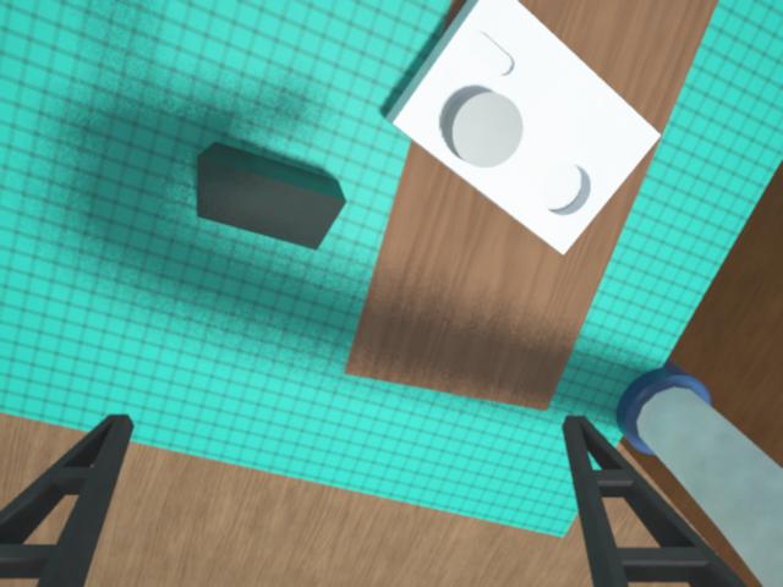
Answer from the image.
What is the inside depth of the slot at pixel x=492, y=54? About 0.007 meters
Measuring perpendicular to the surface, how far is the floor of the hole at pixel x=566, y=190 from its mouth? About 0.016 meters
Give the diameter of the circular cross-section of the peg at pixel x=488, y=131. About 0.050 meters
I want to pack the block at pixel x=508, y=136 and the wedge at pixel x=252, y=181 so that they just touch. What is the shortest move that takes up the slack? About 0.059 meters
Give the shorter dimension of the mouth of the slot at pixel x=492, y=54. About 0.015 meters
